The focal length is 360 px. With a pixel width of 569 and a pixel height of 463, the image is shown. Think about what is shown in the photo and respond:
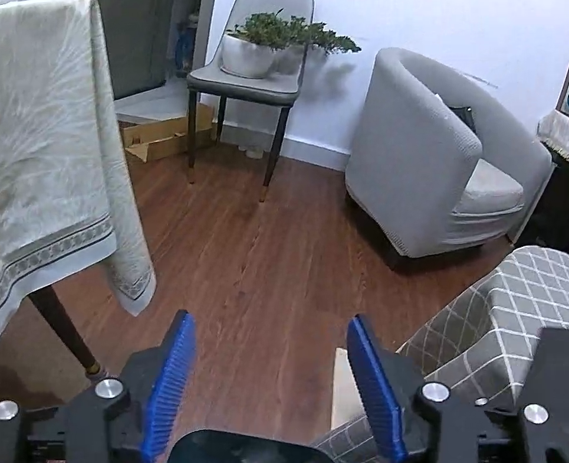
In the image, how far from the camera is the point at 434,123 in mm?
937

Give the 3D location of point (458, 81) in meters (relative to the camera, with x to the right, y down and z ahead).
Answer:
(0.763, -0.645, 1.351)

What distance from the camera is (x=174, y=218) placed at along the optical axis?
120.9 centimetres

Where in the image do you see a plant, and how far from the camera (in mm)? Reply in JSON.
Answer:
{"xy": [260, 54], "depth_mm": 1217}

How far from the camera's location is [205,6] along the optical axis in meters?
1.44

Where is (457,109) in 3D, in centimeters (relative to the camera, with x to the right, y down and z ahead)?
(74.7, -51.8, 136.9)

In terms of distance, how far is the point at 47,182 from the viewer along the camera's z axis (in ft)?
0.94

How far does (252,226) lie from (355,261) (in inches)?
14.73

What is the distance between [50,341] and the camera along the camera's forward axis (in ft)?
2.32

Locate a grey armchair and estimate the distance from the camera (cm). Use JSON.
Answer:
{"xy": [437, 155], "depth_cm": 95.2}

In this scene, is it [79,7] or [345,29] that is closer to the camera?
[79,7]

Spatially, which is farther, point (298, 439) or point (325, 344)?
point (325, 344)

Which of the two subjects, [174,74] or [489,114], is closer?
[489,114]

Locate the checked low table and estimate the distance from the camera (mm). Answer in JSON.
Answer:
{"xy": [566, 284], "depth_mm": 395}

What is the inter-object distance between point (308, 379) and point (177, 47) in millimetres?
2554

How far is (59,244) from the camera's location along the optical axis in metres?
0.32

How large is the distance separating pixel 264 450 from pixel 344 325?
58.3 centimetres

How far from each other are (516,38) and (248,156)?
145.7 cm

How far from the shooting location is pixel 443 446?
6.4cm

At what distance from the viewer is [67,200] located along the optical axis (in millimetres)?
314
